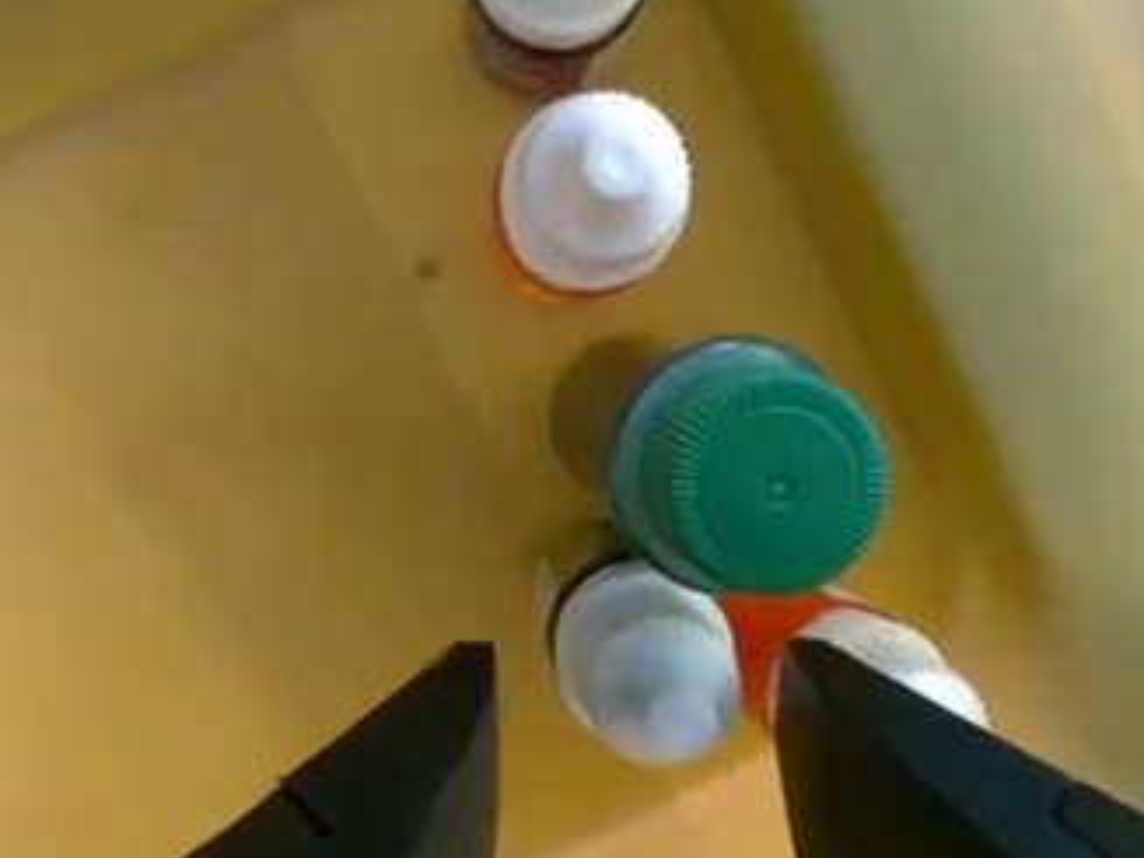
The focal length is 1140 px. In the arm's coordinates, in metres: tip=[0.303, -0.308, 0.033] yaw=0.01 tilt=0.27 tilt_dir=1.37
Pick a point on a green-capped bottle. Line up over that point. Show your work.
Green-capped bottle: at (746, 474)
Spot straight below the gripper: (659, 703)
Offset right in the image ≈ 0.001 m
Offset up in the image ≈ 0.024 m
Image right, in the arm's axes = (cos(yaw), sin(yaw)) = (cos(0.01), sin(0.01)) = (1.000, 0.010)
Image up, in the arm's axes = (-sin(yaw), cos(yaw)) = (-0.010, 1.000)
Move = offset right × image right + offset up × image up = 0.001 × (1.000, 0.010) + 0.024 × (-0.010, 1.000) = (0.001, 0.024) m
New position = tip + move = (0.303, -0.308) + (0.001, 0.024) = (0.304, -0.284) m
Length of the move = √(0.001² + 0.024²) = 0.024 m
Lined up to begin with (within 0.02 m)? 0.024 ≥ 0.02, so no
